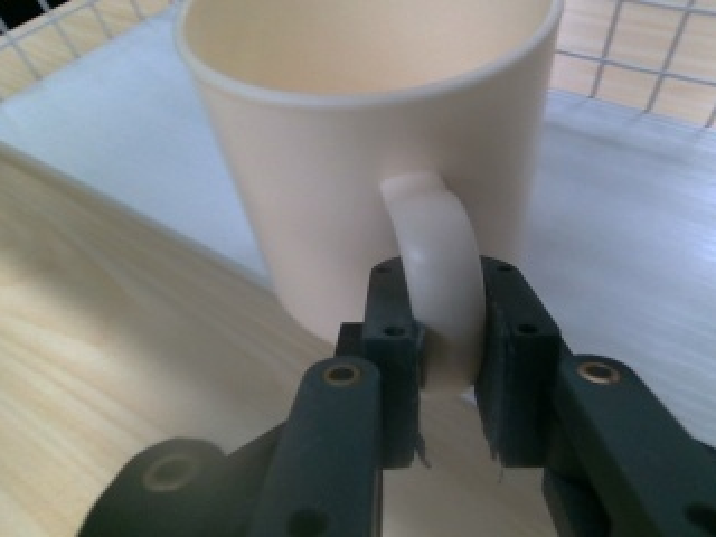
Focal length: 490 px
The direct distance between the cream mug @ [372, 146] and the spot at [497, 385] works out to 5 cm.
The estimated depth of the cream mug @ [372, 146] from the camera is 9 cm.
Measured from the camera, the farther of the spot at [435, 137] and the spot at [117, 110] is the spot at [117, 110].
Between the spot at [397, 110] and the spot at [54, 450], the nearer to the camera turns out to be the spot at [397, 110].
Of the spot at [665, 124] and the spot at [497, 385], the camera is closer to the spot at [497, 385].
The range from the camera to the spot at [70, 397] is 18 cm.
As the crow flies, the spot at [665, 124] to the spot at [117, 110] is 27 cm.
